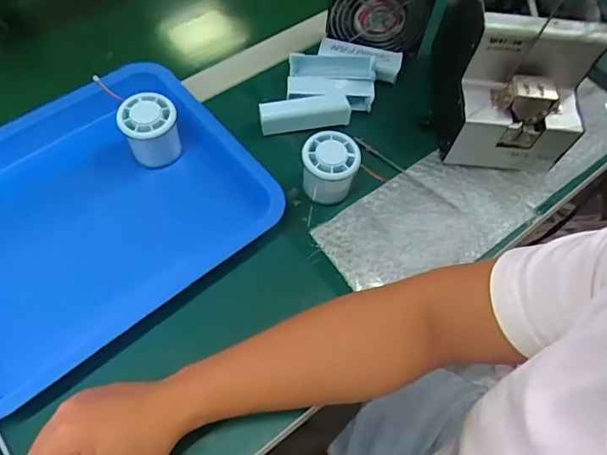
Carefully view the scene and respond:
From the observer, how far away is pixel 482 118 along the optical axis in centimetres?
48.5

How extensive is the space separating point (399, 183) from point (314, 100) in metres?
0.131

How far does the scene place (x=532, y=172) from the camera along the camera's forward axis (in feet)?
1.788

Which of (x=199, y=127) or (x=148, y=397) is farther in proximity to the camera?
(x=199, y=127)

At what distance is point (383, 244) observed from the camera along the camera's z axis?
1.625 ft

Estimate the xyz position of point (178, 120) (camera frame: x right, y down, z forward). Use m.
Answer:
(-0.137, -0.117, 0.532)

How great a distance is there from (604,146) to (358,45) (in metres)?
0.312

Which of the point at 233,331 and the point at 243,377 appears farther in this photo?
the point at 233,331

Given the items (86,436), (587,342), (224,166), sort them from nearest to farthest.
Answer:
1. (587,342)
2. (86,436)
3. (224,166)

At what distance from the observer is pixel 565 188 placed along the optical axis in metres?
0.542

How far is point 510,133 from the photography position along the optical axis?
0.493 meters

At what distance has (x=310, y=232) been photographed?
19.69 inches

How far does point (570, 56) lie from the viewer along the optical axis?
47.4cm

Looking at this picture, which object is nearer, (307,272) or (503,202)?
(307,272)

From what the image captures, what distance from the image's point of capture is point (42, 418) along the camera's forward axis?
0.409 metres

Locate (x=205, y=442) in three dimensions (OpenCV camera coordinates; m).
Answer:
(-0.081, 0.179, 0.404)

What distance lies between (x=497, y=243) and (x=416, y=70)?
0.785 feet

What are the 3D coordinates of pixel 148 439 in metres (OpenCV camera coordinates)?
(-0.112, 0.153, 0.352)

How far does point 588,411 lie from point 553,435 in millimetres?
26

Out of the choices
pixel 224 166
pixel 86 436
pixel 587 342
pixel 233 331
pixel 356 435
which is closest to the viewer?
pixel 587 342

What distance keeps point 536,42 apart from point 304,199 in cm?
26.7

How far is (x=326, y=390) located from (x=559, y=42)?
0.386 metres

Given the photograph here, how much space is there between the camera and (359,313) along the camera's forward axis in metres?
0.394
